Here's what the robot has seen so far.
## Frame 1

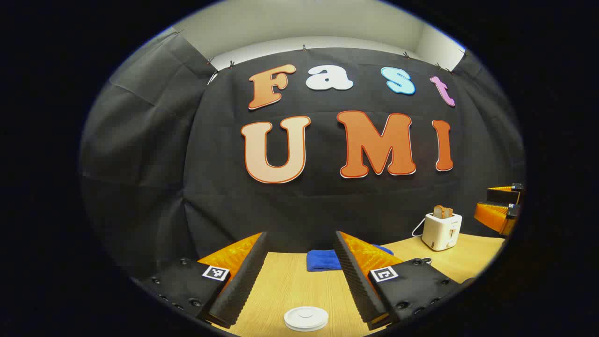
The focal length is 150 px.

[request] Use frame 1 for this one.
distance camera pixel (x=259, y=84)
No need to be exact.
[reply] around 692mm
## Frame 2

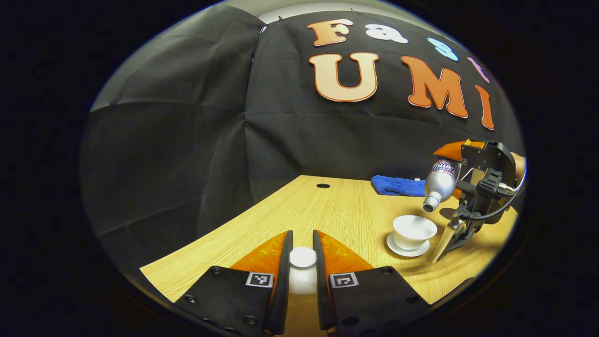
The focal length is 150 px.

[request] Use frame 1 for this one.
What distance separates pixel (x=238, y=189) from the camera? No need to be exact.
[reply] around 658mm
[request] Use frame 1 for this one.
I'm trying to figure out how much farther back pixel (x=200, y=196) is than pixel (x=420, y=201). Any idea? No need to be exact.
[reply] around 118mm
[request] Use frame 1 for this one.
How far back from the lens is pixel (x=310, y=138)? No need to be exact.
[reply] around 630mm
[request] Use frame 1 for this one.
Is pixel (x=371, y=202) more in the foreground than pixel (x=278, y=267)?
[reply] no
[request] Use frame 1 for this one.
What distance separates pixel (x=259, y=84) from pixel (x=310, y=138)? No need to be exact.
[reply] around 490mm
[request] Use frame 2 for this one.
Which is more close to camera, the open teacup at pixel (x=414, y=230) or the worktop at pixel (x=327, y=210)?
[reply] the open teacup
